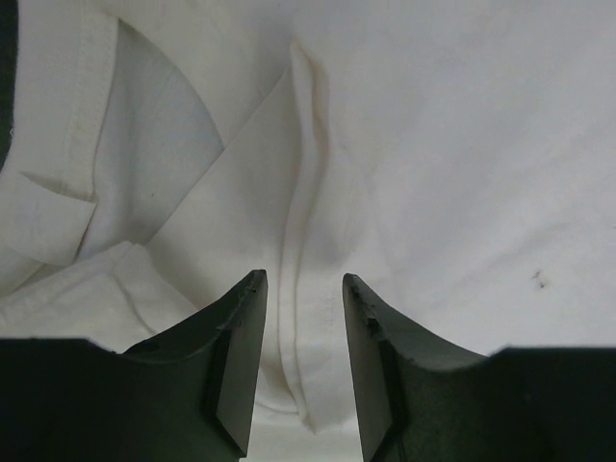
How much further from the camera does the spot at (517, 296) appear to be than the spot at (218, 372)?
The spot at (517, 296) is farther by 14.2 cm.
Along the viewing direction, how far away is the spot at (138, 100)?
13.1 cm or so.
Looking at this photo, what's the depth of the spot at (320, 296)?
Around 18.4 cm.
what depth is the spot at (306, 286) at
Estimated at 18.0 cm.
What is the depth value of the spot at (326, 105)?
Close to 14.6 cm.
